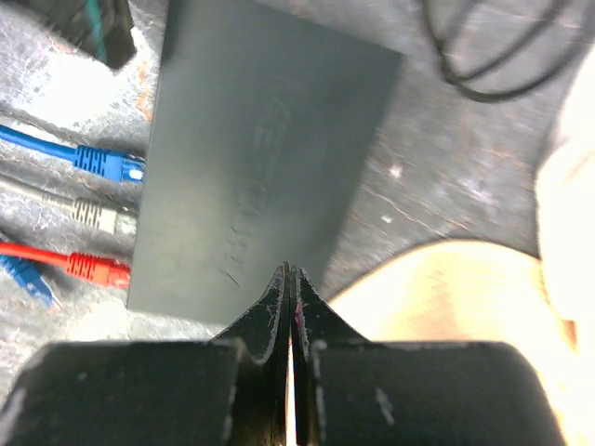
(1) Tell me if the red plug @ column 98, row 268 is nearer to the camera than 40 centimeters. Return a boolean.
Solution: True
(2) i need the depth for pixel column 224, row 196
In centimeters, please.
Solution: 17.4 centimeters.
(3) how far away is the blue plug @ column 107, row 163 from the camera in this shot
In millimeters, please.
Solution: 170 millimeters.
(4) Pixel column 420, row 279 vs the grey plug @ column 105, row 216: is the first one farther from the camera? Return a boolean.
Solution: True
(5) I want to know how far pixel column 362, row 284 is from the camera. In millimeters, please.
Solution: 226 millimeters.
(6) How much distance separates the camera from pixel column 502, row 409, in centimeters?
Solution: 3.0 centimeters.
